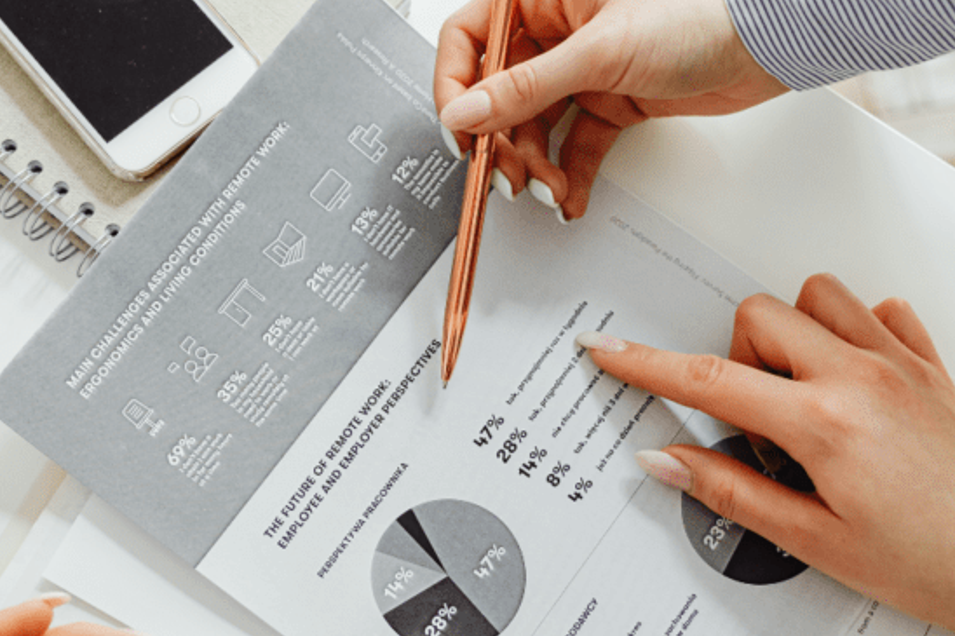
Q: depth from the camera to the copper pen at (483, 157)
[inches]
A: 16.2 inches from the camera.
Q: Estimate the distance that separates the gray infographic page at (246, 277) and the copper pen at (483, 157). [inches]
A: 3.8 inches
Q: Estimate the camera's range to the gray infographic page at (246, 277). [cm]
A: The camera is 41.5 centimetres from the gray infographic page at (246, 277).
